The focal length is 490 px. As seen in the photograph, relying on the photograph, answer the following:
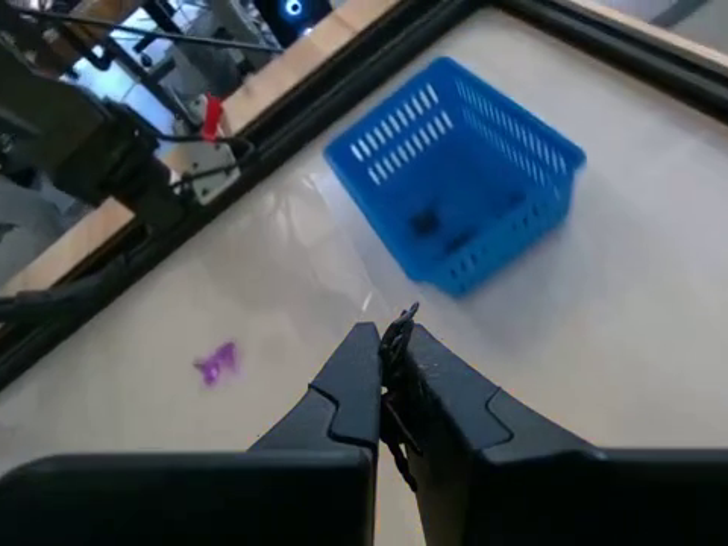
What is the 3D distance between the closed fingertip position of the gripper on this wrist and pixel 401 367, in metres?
0.015

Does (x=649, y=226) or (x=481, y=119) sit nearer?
(x=649, y=226)

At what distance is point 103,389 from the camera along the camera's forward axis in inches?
17.40

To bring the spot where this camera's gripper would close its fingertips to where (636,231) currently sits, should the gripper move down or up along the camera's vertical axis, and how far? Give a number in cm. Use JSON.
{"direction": "up", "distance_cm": 4.2}

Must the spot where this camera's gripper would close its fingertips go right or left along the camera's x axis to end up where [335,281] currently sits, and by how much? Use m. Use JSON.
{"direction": "left", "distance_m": 0.030}

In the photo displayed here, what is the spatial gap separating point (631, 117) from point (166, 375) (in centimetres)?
40.0

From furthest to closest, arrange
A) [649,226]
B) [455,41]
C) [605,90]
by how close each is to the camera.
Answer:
1. [455,41]
2. [605,90]
3. [649,226]

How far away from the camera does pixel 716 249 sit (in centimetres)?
26.0

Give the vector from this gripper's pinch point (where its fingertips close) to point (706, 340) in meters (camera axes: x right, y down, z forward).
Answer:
(0.158, 0.015, 0.132)

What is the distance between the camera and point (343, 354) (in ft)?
0.294

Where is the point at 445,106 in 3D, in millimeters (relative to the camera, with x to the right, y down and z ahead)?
(61, -125, 372)

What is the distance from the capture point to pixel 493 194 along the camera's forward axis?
338mm

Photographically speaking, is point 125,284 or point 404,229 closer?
point 404,229

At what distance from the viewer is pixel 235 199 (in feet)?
1.594

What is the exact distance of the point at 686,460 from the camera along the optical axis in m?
0.037

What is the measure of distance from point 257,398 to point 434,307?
5.65 inches

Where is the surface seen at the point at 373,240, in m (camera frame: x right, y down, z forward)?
(0.007, -0.025, 0.377)

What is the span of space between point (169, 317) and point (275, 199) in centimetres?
14.6

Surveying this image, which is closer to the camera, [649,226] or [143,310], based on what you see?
[649,226]

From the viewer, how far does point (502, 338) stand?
290mm

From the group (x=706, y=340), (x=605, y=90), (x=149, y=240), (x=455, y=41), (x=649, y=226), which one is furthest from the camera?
(x=149, y=240)

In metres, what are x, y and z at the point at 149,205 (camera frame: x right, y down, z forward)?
(-0.202, -0.064, 0.459)

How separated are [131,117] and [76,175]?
0.066 metres

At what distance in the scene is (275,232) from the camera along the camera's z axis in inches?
17.17

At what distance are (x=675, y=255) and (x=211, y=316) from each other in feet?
1.114

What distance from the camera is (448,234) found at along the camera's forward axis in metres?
0.339

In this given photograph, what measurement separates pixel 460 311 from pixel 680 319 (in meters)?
0.117
